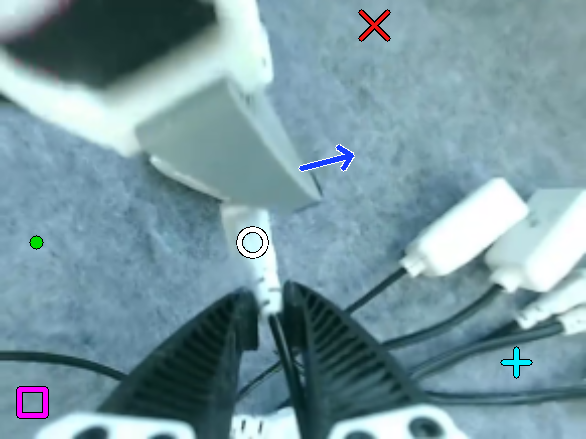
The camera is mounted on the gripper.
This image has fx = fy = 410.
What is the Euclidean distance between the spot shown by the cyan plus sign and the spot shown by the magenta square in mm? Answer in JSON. {"value_mm": 217}
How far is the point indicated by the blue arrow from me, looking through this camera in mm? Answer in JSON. {"value_mm": 215}
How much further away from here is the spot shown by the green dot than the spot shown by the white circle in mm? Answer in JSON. {"value_mm": 57}
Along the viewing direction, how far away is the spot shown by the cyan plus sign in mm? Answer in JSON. {"value_mm": 193}
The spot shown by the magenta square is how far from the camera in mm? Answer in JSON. {"value_mm": 177}
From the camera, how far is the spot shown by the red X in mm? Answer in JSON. {"value_mm": 235}
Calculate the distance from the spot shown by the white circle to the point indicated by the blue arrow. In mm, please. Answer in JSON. {"value_mm": 99}
